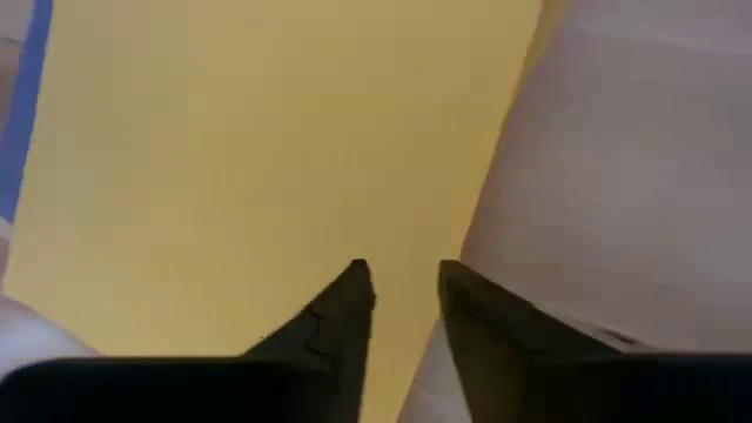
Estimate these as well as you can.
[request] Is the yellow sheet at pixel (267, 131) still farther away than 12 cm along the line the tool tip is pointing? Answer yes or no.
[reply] No.
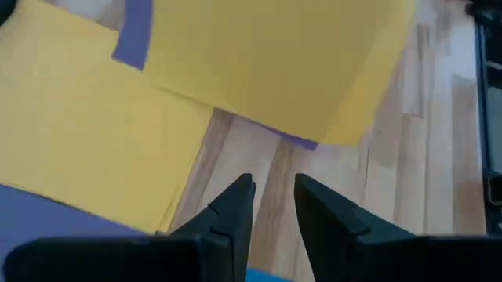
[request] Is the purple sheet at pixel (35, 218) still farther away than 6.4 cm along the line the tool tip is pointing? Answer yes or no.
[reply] Yes.
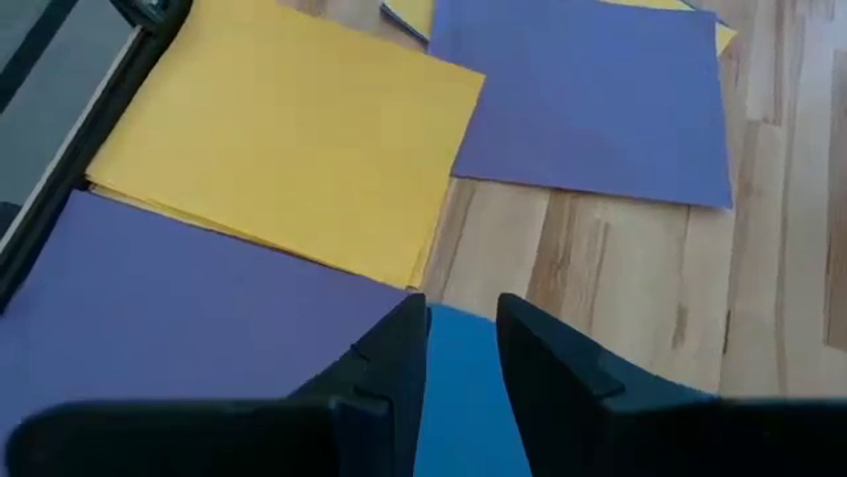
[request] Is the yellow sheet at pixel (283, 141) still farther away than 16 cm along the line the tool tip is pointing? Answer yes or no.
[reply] Yes.
